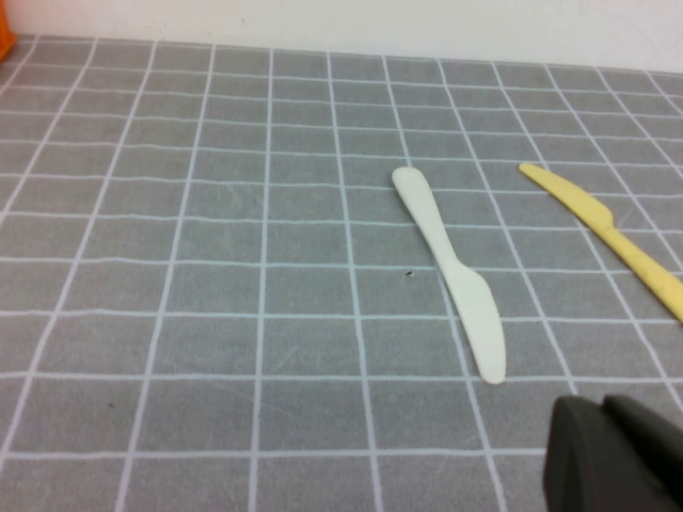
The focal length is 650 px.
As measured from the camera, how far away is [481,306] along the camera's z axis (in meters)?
0.344

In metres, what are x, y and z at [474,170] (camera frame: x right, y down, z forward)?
(0.093, -0.069, 0.446)

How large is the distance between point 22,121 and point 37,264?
0.485 ft

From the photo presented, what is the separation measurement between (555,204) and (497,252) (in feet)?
0.231

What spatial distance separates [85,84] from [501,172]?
0.307 meters

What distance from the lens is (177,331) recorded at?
316 millimetres

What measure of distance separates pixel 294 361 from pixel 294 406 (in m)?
0.026

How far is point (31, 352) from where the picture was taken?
298mm

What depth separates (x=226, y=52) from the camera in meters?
0.543

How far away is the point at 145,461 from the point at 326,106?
1.031 feet

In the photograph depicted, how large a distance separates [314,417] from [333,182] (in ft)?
0.595

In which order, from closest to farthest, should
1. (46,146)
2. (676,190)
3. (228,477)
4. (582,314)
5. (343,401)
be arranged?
(228,477) < (343,401) < (582,314) < (46,146) < (676,190)

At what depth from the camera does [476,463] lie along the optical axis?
0.278 meters

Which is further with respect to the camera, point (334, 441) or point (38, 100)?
point (38, 100)

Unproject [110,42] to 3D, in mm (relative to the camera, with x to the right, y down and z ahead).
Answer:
(-187, -187, 535)

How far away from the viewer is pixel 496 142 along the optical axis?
0.477m

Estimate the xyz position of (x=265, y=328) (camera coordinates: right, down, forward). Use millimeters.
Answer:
(-37, 29, 323)

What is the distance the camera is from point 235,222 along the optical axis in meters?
0.381

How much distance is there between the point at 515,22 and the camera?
557 mm

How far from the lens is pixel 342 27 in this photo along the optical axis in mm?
551

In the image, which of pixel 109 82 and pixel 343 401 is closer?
pixel 343 401

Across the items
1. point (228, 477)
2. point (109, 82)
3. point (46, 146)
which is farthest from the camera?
point (109, 82)
